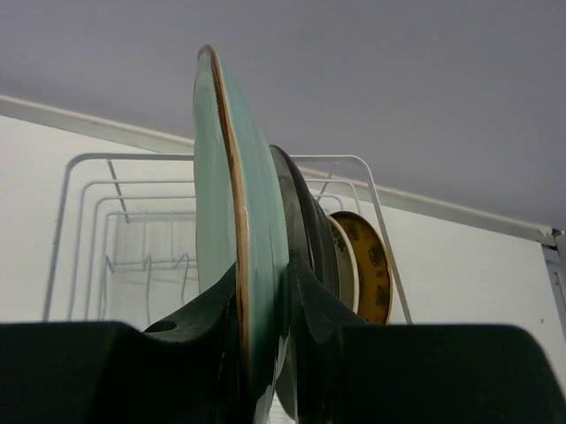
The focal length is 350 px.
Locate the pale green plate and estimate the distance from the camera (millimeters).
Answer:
[212,221], 227 millimeters

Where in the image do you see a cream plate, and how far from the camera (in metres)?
(345, 256), 0.308 metres

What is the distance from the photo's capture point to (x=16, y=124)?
17.47 inches

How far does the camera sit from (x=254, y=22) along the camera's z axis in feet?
1.087

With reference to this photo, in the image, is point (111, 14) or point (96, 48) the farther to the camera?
point (96, 48)

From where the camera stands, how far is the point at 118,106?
456 mm

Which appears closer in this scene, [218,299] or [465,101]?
[218,299]

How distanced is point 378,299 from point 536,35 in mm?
273

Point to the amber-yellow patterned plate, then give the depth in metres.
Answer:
(371, 265), 0.330 metres

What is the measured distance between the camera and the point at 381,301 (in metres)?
0.311

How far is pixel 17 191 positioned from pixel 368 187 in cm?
45.5

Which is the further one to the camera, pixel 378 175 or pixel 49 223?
pixel 378 175

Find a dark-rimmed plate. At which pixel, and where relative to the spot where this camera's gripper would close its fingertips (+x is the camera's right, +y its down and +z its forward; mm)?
(296,212), offset (13, -21, 73)

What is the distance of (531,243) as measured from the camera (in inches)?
21.91

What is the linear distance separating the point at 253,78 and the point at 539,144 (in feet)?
1.141

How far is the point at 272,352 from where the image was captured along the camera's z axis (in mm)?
106

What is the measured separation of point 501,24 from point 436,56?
0.056m

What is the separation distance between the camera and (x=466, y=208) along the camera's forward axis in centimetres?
54.8

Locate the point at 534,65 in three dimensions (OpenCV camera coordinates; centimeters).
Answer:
(23.9, -14.3, 33.0)

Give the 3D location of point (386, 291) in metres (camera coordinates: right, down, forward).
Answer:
(0.090, 0.069, 0.308)

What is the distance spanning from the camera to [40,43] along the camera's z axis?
38.5 centimetres
